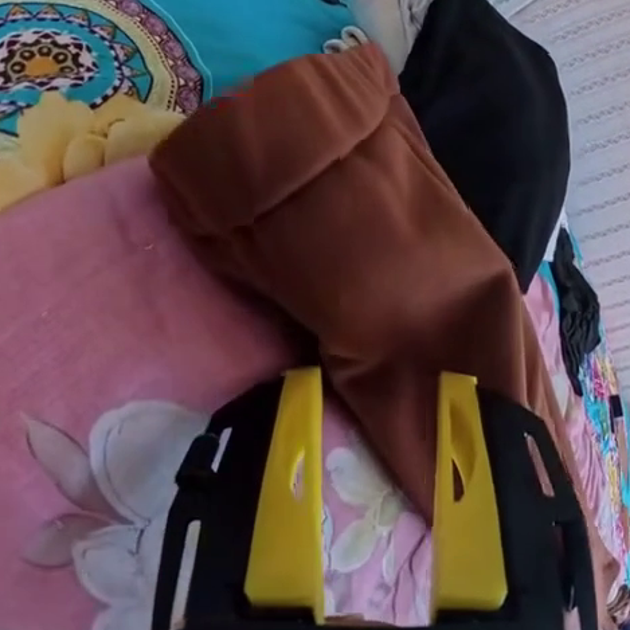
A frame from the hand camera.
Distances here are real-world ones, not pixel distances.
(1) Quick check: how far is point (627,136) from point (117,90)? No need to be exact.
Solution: A straight line from point (627,136) to point (117,90) would be 2017mm long.
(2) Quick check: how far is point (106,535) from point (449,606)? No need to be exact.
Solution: A straight line from point (106,535) to point (449,606) would be 113mm long.
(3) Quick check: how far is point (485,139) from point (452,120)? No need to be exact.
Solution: A straight line from point (485,139) to point (452,120) would be 34mm long.
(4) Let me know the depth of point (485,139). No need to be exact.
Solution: Point (485,139) lies at roughly 282mm from the camera.
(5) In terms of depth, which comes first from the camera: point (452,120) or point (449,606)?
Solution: When point (452,120) and point (449,606) are compared by distance to the camera, the closer is point (449,606).
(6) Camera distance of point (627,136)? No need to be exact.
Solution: The z-distance from the camera to point (627,136) is 1264mm.
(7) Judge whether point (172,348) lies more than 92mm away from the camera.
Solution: Yes
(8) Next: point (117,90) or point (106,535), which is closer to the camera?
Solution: For point (117,90) versus point (106,535), closer to the camera is point (106,535).
